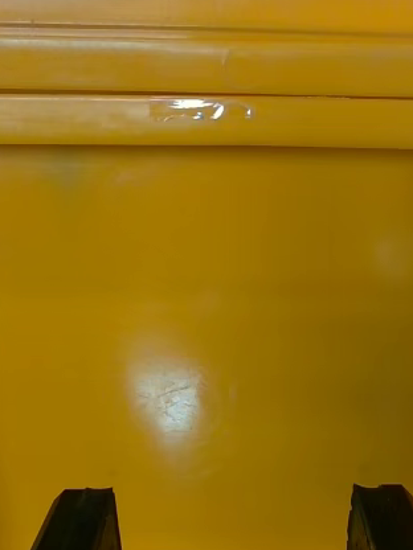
Compute the depth of point column 346, row 296 in camera coordinates. Answer: 25.0 centimeters
Please tell me the depth of point column 101, row 164 as seen from the camera. Answer: 22.8 centimeters
Which is farther away in this picture, point column 143, row 332 or point column 142, row 52? Answer: point column 143, row 332
From this vantage point, how far off is point column 23, row 370? Answer: 27.2 centimeters
Depth of point column 150, row 66 from the viewer? Answer: 15.4 centimeters
I need the actual distance from point column 143, row 332 to point column 101, row 164, not the on-screen one. Answer: 8.5 centimeters
